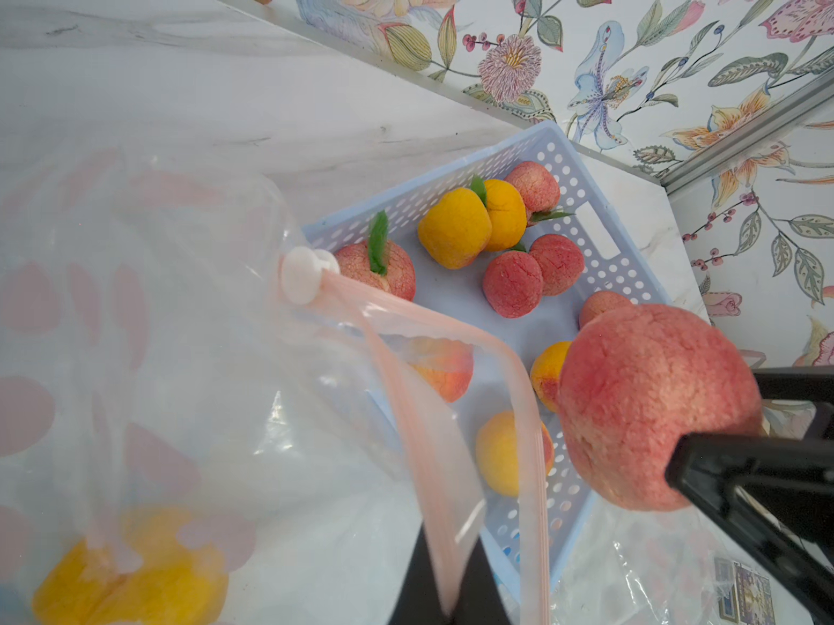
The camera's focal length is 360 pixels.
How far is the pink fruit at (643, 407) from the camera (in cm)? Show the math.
Physical span ≈ 6.1 cm
Opposite edges: (576, 470), (722, 334)
Apparent span = √((722 - 576)² + (470 - 334)²) = 200 px
Distance = focal length · physical span / apparent span = 360 · 6.1 / 200 = 11.0 cm
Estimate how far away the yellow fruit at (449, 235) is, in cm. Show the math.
Physical span ≈ 6.0 cm
Opposite edges: (430, 255), (482, 204)
Apparent span = √((482 - 430)² + (255 - 204)²) = 73 px
Distance = focal length · physical span / apparent span = 360 · 6.0 / 73 = 29.6 cm
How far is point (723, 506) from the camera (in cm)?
9.2
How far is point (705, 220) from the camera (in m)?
0.714
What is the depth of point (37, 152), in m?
0.219
